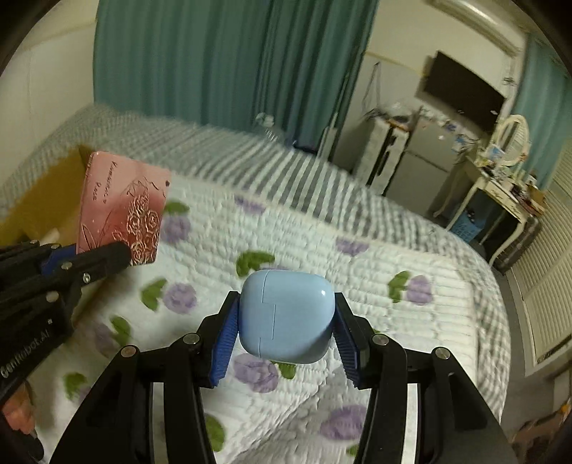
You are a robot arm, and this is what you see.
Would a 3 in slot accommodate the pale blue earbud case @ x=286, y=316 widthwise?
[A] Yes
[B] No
[A]
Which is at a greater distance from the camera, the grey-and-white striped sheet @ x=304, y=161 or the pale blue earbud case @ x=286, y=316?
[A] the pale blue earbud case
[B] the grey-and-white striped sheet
[B]
